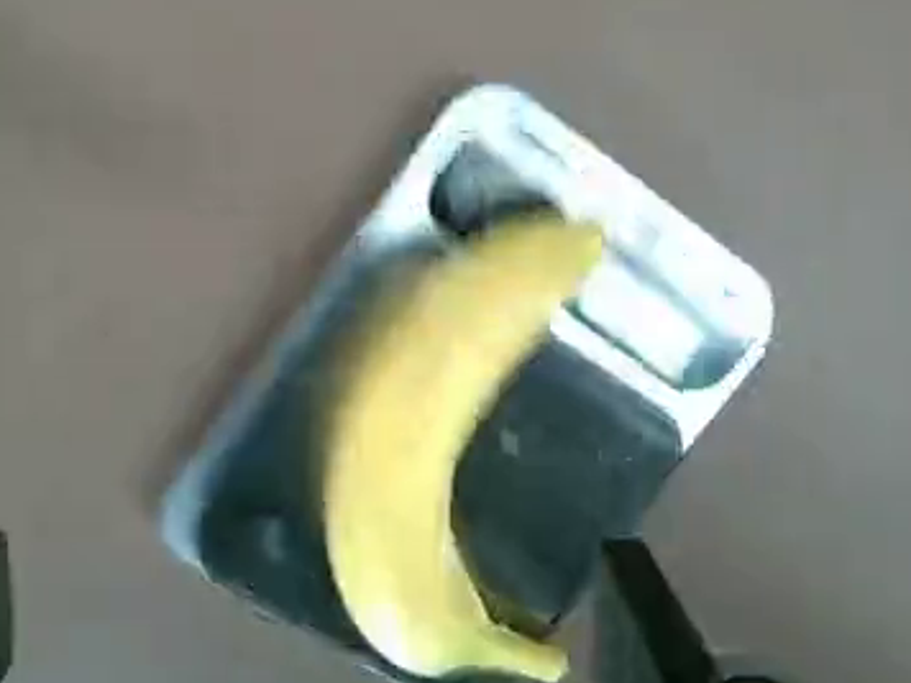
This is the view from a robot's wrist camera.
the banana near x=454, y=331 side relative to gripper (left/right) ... Right
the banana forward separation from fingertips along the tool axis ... 17cm
